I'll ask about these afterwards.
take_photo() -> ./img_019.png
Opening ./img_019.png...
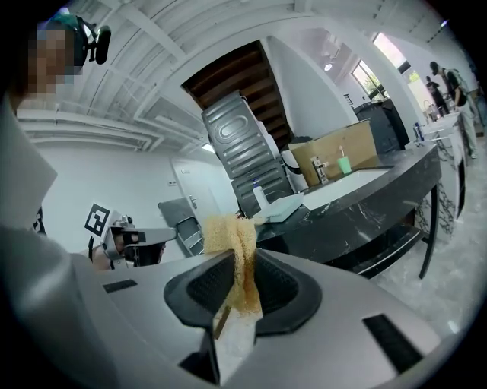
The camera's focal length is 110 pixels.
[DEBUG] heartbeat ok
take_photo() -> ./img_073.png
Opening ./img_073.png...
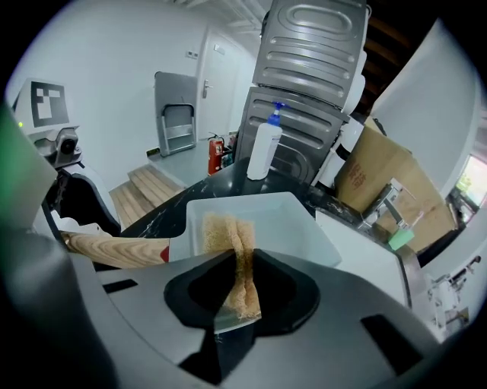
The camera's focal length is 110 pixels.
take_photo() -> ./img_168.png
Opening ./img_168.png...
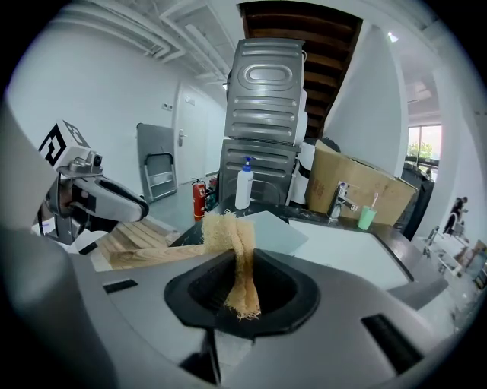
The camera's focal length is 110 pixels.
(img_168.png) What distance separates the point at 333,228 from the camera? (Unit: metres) 0.386 meters
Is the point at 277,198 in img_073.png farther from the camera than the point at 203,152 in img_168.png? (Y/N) N
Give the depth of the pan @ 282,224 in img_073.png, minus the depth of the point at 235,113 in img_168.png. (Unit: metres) -0.469 meters
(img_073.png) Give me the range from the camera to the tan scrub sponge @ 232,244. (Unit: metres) 0.109 meters
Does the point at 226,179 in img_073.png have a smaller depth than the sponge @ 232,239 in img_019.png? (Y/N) N
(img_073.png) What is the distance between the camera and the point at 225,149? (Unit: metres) 1.173 meters
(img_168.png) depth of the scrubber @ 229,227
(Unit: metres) 0.117 meters
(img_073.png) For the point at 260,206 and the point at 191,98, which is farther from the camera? the point at 191,98
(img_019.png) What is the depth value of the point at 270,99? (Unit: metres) 1.670 meters
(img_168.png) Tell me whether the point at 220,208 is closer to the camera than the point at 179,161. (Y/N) Y
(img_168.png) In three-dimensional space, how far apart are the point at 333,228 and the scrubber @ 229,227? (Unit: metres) 0.469 meters
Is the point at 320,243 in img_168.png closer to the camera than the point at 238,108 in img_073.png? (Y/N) Y
